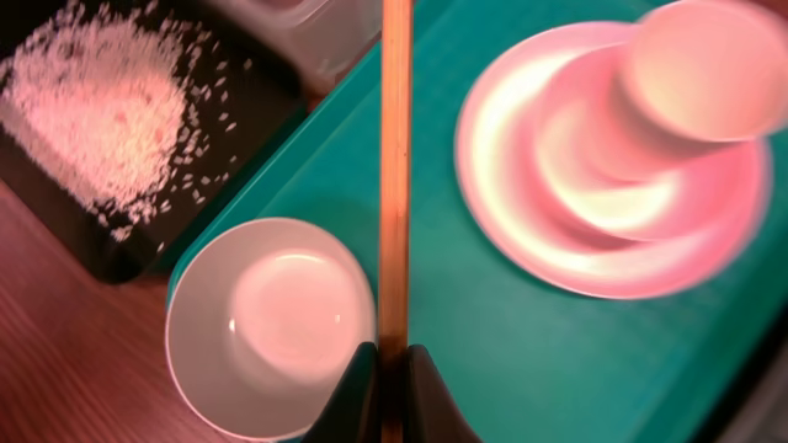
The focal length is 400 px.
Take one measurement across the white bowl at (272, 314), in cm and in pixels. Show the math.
Real span ≈ 12.0 cm
Edge pixels: (199, 415), (331, 235)
Span in pixels = sqrt((331 - 199)^2 + (415 - 235)^2) = 223 px
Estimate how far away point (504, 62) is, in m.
0.27
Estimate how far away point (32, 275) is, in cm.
29.5
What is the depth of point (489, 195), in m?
0.26
